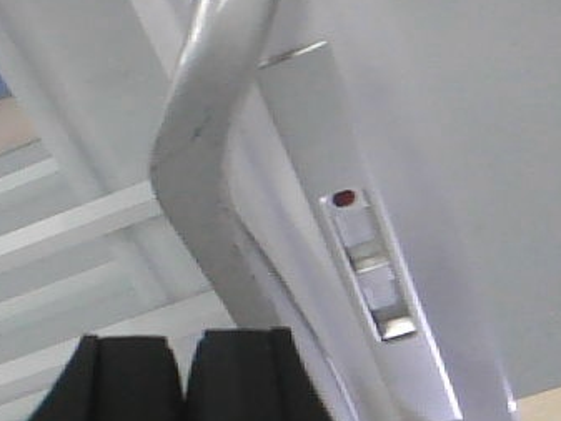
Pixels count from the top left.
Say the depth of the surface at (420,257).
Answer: 353 mm
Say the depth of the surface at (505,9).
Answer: 2232 mm
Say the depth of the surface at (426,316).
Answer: 371 mm
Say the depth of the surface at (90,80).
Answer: 320 mm
